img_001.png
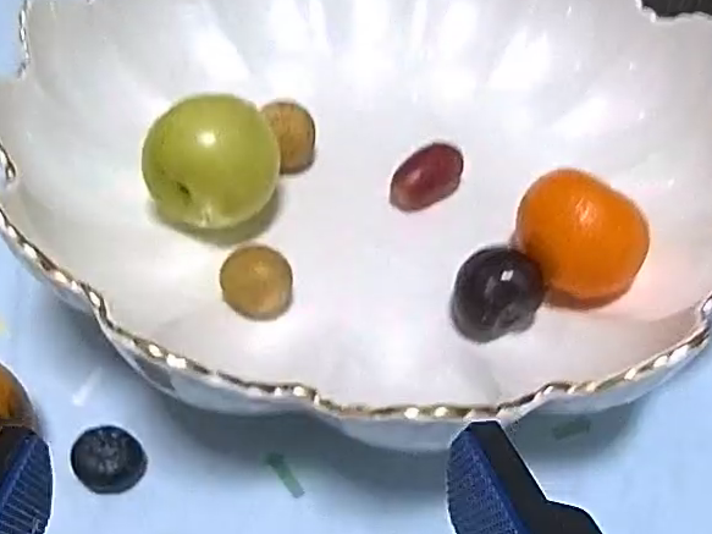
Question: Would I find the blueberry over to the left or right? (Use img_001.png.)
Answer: left

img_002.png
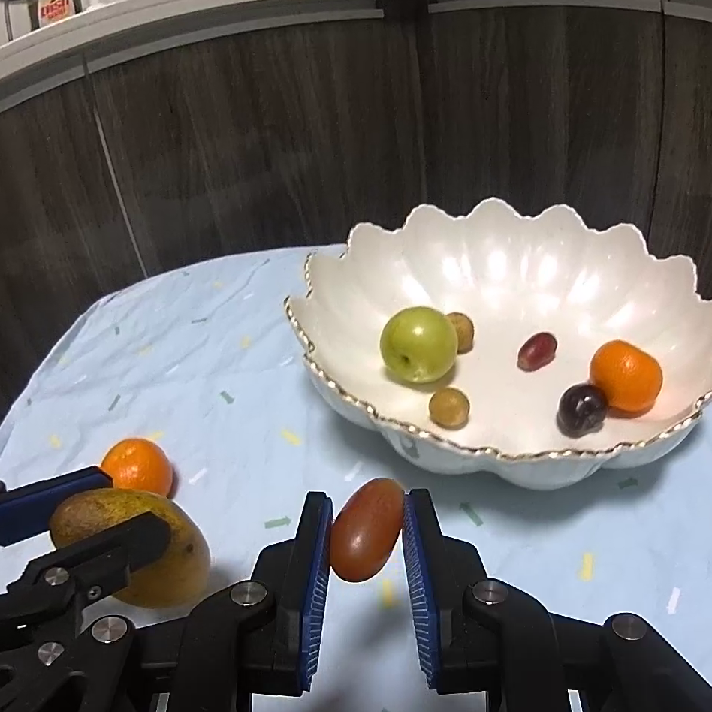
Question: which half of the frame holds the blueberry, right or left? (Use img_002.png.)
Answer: right

